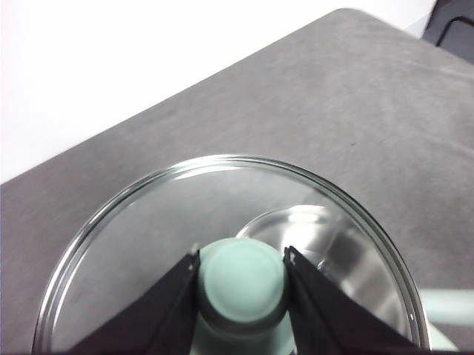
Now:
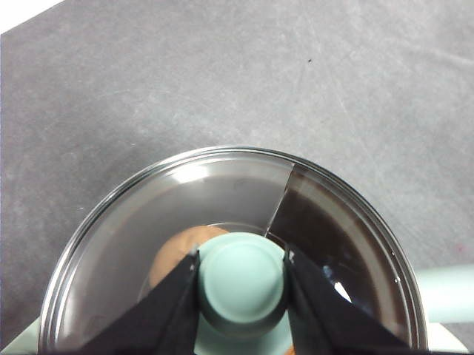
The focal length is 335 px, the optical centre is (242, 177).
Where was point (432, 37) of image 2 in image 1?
[449, 132]
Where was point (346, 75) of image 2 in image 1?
[380, 156]
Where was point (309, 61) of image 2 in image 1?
[353, 144]
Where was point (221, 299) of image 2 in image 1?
moved
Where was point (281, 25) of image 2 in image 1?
[332, 117]
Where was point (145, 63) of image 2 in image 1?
[234, 139]
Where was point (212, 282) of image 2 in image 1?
moved
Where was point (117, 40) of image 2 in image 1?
[215, 122]
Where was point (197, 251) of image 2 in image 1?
on the gripper
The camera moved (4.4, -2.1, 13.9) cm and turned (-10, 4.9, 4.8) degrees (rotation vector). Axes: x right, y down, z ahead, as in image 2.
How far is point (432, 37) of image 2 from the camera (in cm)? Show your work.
Same point in image 1: (449, 132)
Lens distortion: small
With the camera's turn undone = (449, 132) rotated by (10, -4.9, -4.8) degrees = (412, 58)
Shift in y = 58 - 37 = 21 px
Pixels from centre = 58 - 177 = -119 px
Depth = (focal length * move down - pixels from centre * move ahead) / shift = (335 * (-2.1) - (-119) * 13.9) / 21 = (-703.5 - (-1654.1)) / 21 = 950.6 / 21 = 45.3 cm
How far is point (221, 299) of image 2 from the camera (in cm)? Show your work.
Same point in image 1: it moved, so can't triangulate
Estimated depth ≈ 9.9 cm
